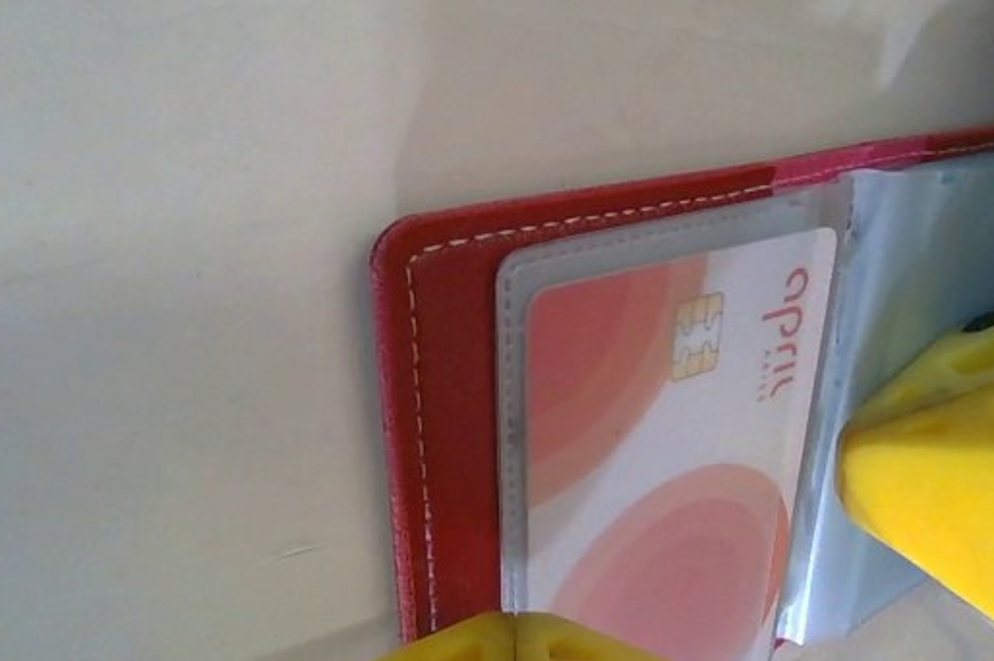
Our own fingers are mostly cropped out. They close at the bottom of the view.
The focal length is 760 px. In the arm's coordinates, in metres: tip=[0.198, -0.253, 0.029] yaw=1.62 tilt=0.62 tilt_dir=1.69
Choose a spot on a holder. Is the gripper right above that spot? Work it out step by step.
Holder: at (445, 430)
Where the gripper would land: (483, 619)
Offset right in the image ≈ -0.004 m
Offset up in the image ≈ 0.029 m
Image right, in the arm's axes = (cos(yaw), sin(yaw)) = (cos(1.62), sin(1.62)) = (-0.049, 0.999)
Image up, in the arm's axes = (-sin(yaw), cos(yaw)) = (-0.999, -0.049)
Move = offset right · image right + offset up · image up = -0.004 · (-0.049, 0.999) + 0.029 · (-0.999, -0.049) = (-0.029, -0.005) m
New position = tip + move = (0.198, -0.253) + (-0.029, -0.005) = (0.169, -0.258) m
Distance to move = √((-0.029)² + (-0.005)²) = 0.029 m
Lined up (within 0.02 m)? 0.029 ≥ 0.02, so no
